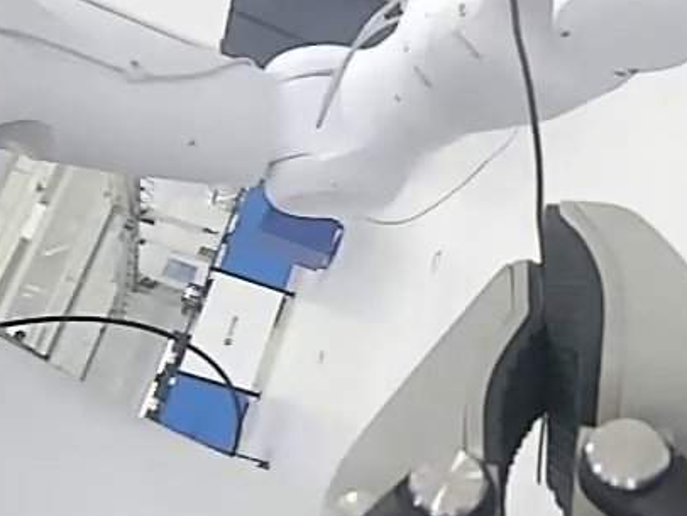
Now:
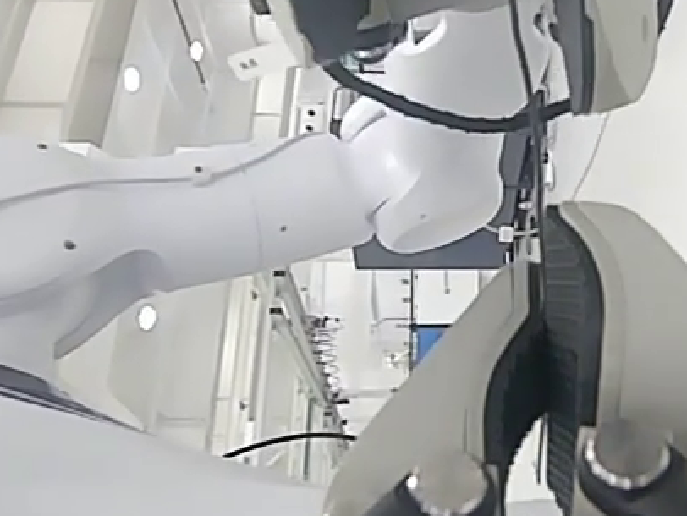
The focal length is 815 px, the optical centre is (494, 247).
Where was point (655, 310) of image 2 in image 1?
moved
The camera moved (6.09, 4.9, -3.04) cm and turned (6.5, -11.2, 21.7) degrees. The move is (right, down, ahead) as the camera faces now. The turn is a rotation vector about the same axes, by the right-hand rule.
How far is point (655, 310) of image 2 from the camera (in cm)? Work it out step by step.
In image 1: it moved, so can't triangulate
Depth ≈ 10.2 cm
